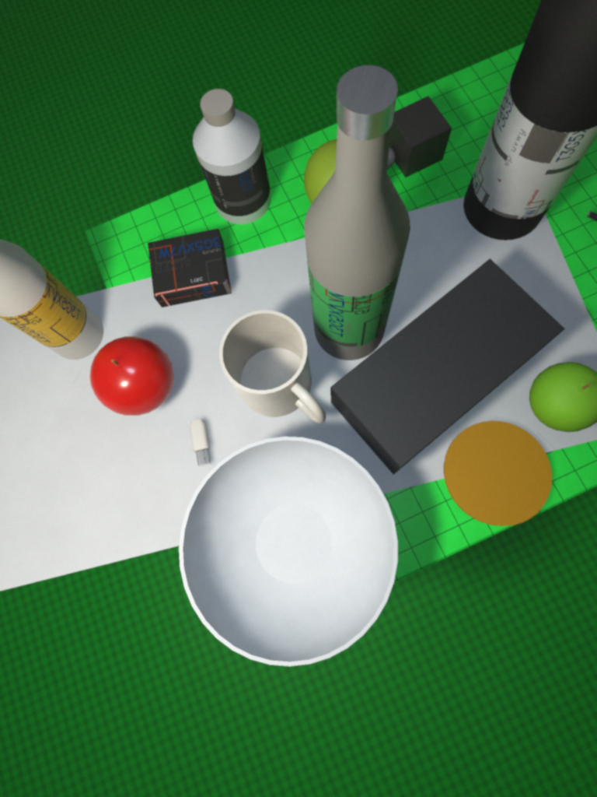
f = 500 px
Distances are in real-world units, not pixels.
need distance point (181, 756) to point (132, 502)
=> 84.4 cm
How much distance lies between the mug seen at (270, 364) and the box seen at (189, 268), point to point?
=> 13.7 cm
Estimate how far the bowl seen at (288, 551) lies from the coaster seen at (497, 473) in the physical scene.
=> 21.6 cm
